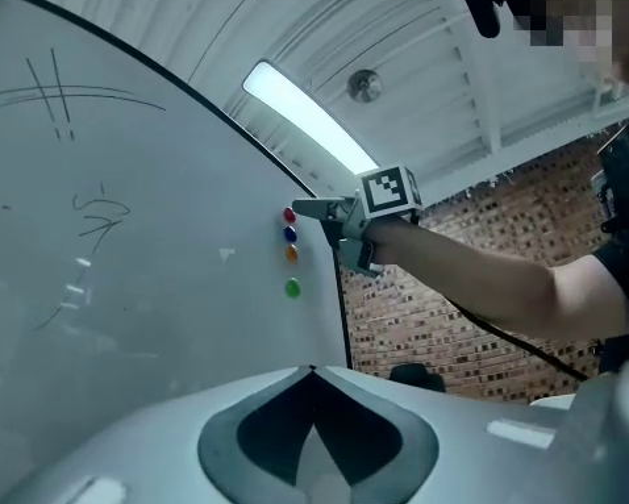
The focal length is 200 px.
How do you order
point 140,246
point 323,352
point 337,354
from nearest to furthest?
point 140,246 < point 323,352 < point 337,354

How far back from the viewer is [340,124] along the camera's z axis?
1106 mm

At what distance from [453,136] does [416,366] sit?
214.2 centimetres

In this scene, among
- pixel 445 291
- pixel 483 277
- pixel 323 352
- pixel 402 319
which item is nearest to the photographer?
pixel 483 277

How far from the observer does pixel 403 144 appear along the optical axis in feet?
5.538

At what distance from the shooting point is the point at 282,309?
0.278 meters

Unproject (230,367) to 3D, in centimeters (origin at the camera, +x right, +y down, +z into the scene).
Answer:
(-8.8, 12.0, 17.8)

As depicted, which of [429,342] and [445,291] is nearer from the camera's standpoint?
[445,291]

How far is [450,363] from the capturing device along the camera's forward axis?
1.283 m

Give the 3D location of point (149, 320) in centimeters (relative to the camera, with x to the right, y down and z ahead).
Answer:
(-13.9, 5.4, 13.2)

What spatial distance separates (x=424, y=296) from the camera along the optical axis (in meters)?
1.628

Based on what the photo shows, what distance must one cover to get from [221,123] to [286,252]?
0.249m

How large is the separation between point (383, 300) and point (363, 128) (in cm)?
160.1

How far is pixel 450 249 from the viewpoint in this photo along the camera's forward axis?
0.233 meters

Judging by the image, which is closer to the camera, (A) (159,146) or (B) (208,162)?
(A) (159,146)

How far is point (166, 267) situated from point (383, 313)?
1959mm

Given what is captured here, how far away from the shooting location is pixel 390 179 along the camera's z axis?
24.5 centimetres

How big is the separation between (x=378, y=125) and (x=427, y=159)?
2.373ft

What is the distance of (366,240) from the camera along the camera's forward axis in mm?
284

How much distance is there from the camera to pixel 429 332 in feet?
4.897

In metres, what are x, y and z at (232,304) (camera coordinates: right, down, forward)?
(-0.094, 0.059, 0.211)

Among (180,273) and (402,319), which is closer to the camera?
(180,273)

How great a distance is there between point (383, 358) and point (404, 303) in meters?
0.571
